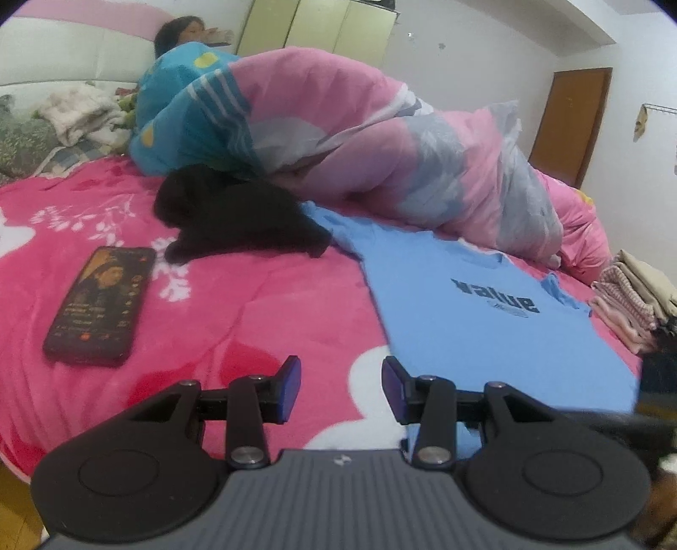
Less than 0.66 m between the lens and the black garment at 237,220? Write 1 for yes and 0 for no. 1
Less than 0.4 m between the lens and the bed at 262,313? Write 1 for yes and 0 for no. 1
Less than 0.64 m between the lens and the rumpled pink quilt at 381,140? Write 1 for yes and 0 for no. 1
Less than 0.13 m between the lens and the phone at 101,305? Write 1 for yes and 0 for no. 0
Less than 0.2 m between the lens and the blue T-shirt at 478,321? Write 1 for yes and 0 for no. 0
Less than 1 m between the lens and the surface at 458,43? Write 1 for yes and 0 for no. 0
